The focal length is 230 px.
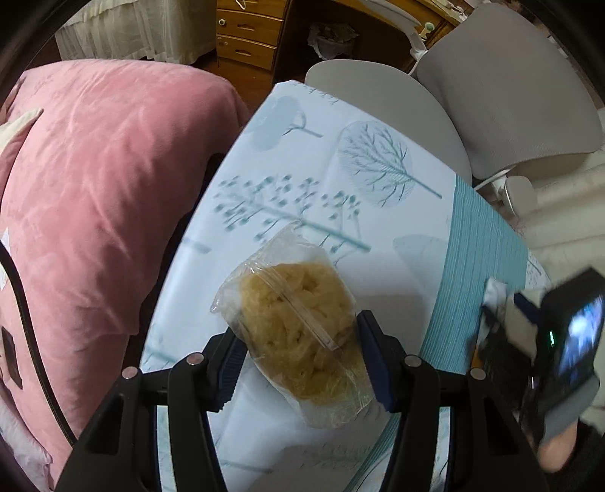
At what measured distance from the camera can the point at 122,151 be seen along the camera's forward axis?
0.845ft

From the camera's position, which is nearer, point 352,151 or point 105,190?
point 352,151

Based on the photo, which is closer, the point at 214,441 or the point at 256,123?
the point at 214,441

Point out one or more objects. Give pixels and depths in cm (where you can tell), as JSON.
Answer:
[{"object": "tree-print tablecloth", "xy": [340, 181], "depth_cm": 19.4}, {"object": "pink blanket", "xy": [94, 189]}]

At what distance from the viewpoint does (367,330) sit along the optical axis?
9.6 cm

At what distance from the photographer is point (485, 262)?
22.7 cm

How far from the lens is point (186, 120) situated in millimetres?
311

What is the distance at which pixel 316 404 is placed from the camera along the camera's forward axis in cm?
10.1

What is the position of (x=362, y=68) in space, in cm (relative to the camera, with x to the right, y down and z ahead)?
(17.0, -51.7, 46.7)

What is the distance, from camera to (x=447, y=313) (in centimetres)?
20.3

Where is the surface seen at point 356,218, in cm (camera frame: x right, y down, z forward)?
(4.8, -3.2, 19.3)

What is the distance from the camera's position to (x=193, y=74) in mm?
302

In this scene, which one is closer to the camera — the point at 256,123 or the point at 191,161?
the point at 256,123

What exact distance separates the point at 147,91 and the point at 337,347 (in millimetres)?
481

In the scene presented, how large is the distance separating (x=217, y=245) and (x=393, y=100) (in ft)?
1.914

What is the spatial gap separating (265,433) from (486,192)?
715 mm

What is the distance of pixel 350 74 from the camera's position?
45.5 centimetres

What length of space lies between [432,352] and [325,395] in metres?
0.156
